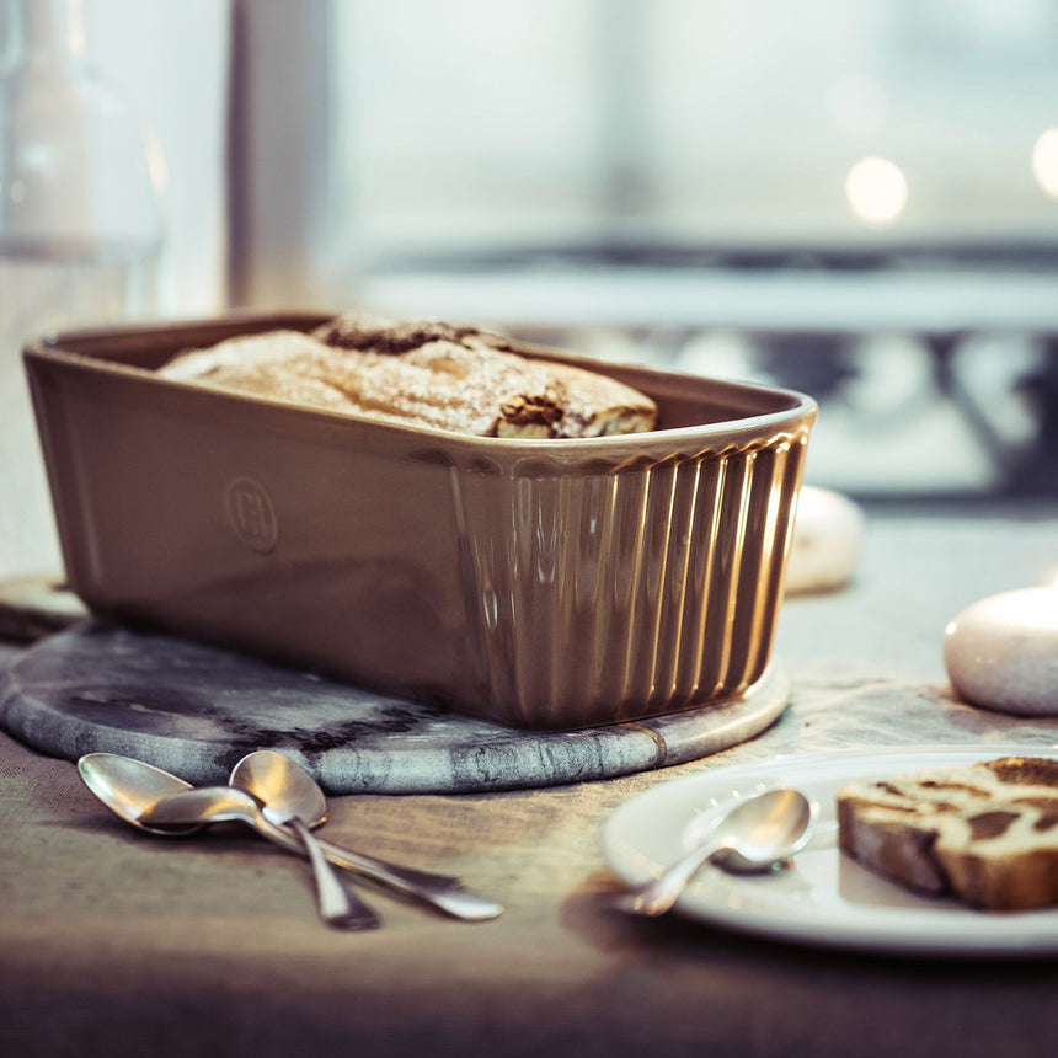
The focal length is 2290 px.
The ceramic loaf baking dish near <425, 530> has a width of 11.9 centimeters.
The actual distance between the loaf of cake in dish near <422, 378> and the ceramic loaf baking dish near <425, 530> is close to 9.3 centimeters.
